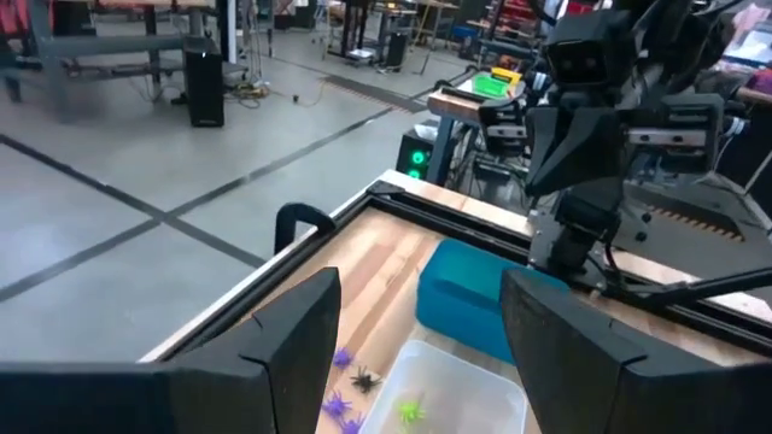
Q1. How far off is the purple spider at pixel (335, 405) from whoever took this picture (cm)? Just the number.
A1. 39.4

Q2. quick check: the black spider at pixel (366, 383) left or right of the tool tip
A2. left

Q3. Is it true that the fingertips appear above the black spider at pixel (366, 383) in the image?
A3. yes

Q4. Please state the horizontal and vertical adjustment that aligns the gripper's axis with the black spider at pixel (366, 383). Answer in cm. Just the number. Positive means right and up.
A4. (-3.5, -25.4)

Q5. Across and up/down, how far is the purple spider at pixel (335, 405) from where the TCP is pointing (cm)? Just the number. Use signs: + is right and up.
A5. (-6.4, -25.6)

